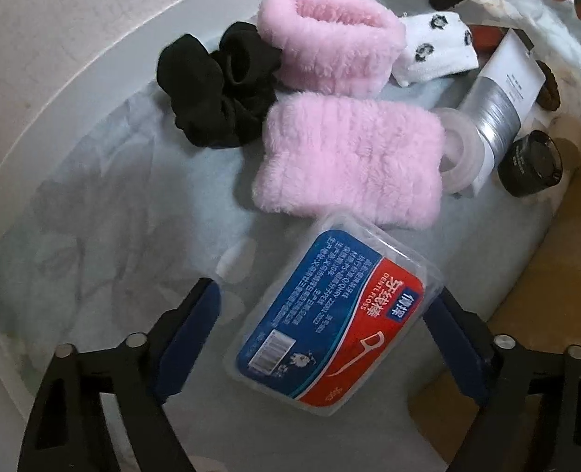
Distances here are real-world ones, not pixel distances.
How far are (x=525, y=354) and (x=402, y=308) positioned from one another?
0.048 m

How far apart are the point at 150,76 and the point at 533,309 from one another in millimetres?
261

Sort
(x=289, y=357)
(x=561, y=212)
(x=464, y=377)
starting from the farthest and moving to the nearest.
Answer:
(x=561, y=212) > (x=289, y=357) > (x=464, y=377)

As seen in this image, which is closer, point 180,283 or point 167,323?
point 167,323

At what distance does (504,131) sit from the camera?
126mm

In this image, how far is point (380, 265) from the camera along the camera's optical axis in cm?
9.4

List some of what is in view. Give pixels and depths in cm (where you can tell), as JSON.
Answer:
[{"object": "clear tape roll", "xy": [460, 150]}, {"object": "pale blue floral cloth", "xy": [112, 219], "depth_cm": 12.3}, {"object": "black scrunchie", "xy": [214, 90]}, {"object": "black jar", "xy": [529, 164], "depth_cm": 11.8}, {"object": "white patterned sock", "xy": [437, 47]}]

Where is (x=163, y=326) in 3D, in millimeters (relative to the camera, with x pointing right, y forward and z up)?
(-41, 81, -28)

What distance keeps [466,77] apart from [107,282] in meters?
0.253

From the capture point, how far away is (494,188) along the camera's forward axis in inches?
5.61

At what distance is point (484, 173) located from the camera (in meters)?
0.126

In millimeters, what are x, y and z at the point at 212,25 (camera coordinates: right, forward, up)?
(-58, 150, 142)

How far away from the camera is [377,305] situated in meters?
0.095

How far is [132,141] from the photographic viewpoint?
0.430 ft

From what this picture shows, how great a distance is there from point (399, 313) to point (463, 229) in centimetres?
7.6

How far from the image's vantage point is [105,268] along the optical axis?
11.8cm

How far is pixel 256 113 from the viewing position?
0.127 m

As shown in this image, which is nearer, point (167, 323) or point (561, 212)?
point (167, 323)
